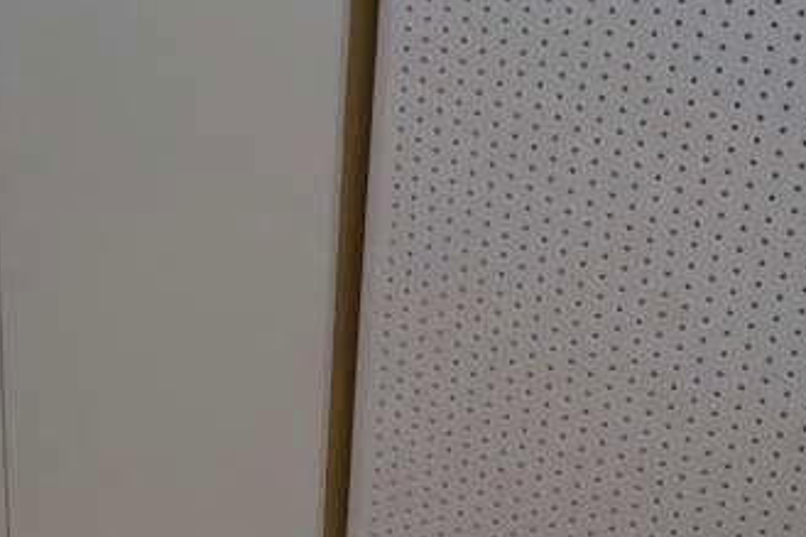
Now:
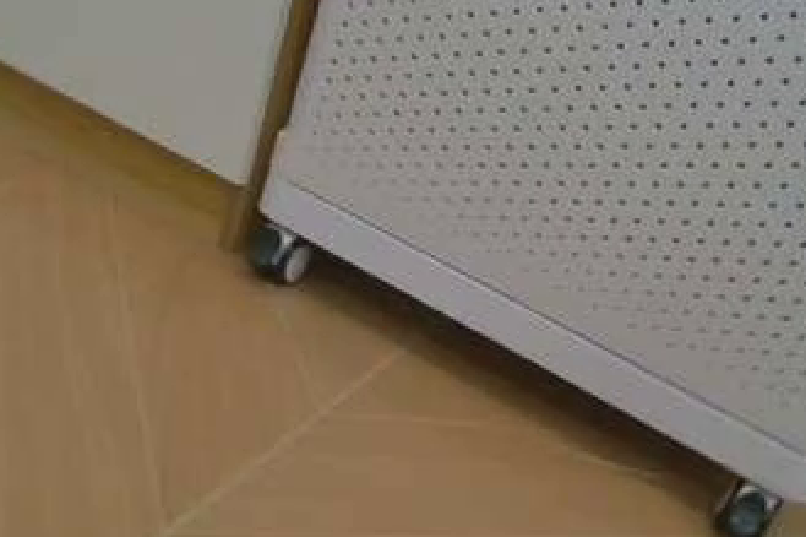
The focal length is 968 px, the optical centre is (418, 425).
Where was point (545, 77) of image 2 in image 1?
[558, 528]
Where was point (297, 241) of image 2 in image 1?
out of view
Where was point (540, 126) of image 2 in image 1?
out of view
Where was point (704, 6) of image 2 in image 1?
[677, 446]
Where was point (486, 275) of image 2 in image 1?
out of view
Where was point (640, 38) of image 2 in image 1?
[631, 481]
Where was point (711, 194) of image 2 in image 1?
out of view
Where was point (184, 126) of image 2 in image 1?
out of view
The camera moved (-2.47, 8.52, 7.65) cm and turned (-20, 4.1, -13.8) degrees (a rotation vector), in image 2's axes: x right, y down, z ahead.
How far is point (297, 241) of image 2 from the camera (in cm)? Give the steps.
Same point in image 1: out of view, so can't triangulate
Estimated depth: about 87.0 cm
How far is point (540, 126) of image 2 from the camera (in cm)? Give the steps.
Same point in image 1: out of view, so can't triangulate
Estimated depth: about 73.4 cm
